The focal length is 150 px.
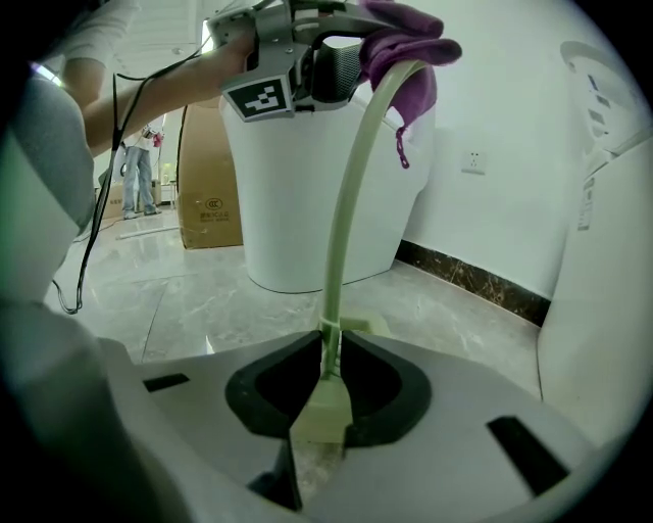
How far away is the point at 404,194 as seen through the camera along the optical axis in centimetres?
39.3

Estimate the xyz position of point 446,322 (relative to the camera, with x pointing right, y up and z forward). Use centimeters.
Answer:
(27.2, -14.9, 29.1)

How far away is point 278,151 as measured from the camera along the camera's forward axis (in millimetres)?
212

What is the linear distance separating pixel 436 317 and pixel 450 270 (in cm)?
29.1

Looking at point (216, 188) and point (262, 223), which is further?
point (216, 188)

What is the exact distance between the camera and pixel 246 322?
0.748ft

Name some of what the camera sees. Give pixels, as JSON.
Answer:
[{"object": "cloth", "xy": [408, 52]}, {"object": "pale green toilet brush", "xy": [342, 236]}]

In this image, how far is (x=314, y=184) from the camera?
25.0 cm

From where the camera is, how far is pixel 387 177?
326 mm

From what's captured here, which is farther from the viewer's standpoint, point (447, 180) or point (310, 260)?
point (447, 180)

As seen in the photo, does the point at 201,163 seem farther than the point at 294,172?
Yes

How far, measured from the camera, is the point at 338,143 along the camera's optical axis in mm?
227

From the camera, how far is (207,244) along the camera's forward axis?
501mm

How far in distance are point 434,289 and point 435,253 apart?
170 mm

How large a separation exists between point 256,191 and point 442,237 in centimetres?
61.8

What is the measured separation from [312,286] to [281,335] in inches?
5.47

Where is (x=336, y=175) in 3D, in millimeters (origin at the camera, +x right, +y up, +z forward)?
(12, 149, 256)

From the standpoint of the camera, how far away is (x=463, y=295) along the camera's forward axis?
414 millimetres
